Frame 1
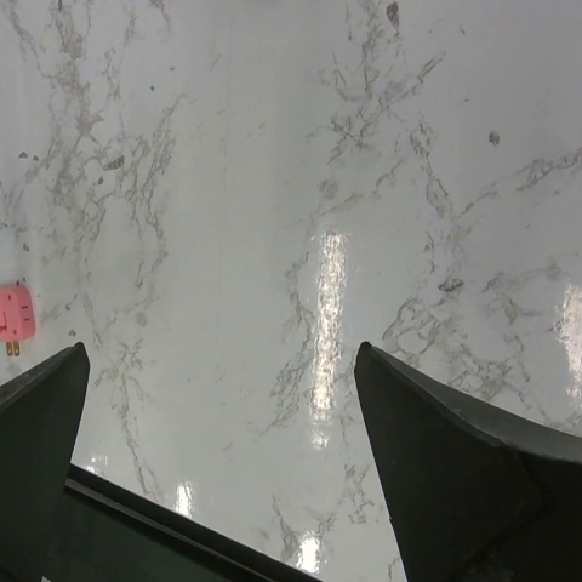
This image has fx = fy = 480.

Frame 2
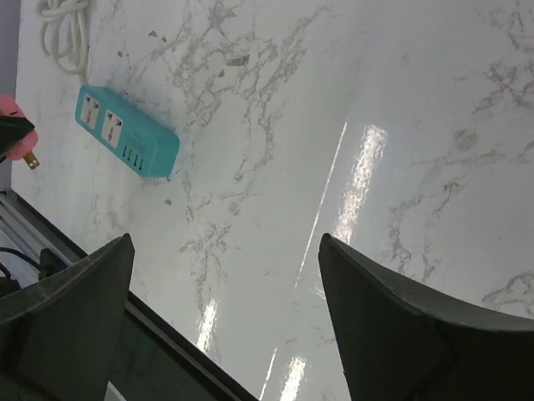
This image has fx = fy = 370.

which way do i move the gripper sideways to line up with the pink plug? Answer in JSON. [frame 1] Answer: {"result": "left"}
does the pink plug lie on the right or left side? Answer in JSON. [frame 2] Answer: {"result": "left"}
